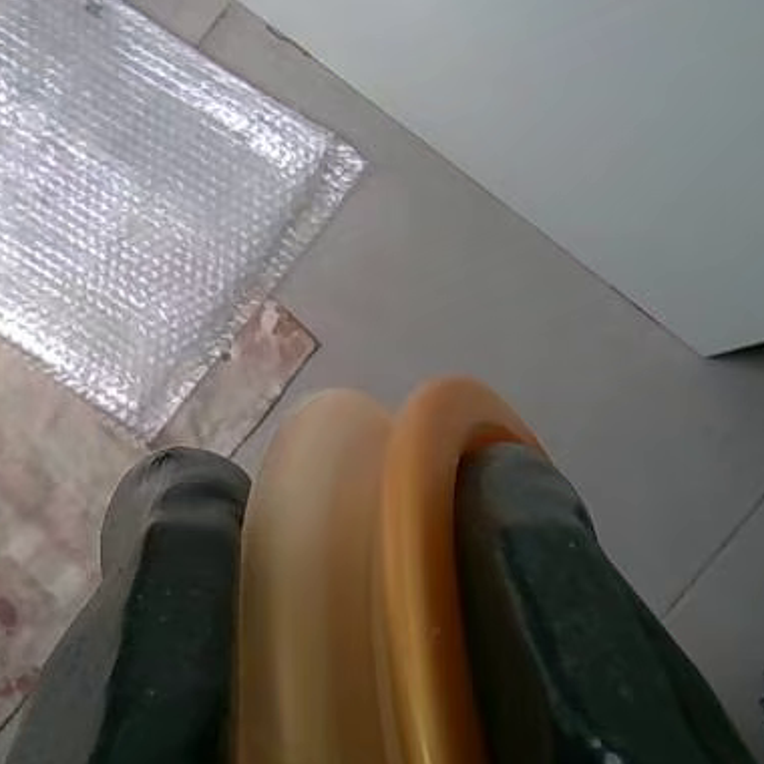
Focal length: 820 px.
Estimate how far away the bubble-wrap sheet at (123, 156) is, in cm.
67.3
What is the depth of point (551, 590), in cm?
6.4
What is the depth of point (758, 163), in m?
0.395
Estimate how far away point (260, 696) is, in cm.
7.3
